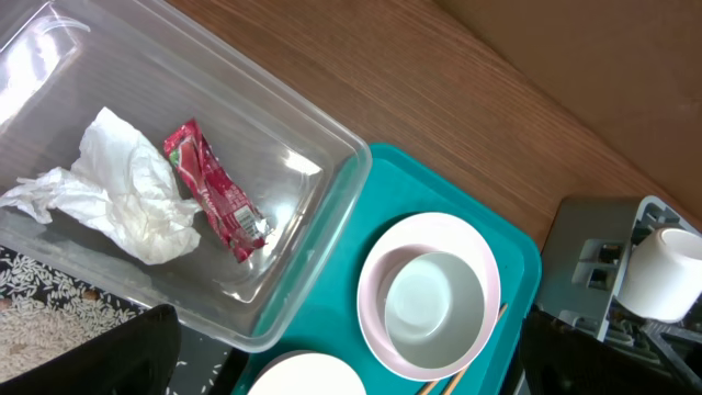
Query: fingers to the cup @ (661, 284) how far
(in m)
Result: 0.422
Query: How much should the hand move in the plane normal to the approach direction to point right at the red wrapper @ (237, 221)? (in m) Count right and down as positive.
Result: (-0.109, 0.096)
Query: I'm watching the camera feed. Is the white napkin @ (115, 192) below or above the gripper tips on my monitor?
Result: above
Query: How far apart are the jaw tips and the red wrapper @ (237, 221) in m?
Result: 0.266
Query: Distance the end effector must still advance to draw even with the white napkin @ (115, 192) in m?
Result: 0.186
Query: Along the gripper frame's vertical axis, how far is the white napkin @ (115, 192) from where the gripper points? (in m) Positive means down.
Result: 0.049
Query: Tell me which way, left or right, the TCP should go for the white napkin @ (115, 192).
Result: left
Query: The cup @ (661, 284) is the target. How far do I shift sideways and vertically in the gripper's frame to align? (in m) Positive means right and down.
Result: (0.320, 0.168)
